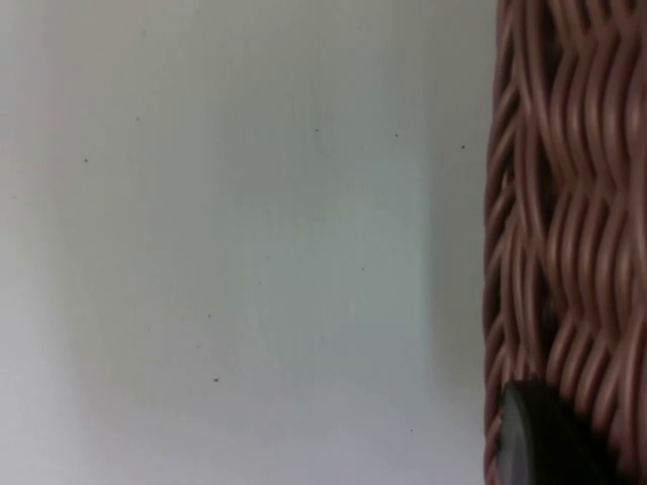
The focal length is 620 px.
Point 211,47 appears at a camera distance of twenty-one centimetres.
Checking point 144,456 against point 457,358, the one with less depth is point 144,456.
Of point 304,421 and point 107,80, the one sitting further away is point 304,421.
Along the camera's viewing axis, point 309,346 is twenty-five centimetres out.
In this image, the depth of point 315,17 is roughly twenty-three centimetres.
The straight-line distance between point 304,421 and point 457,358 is eight centimetres.
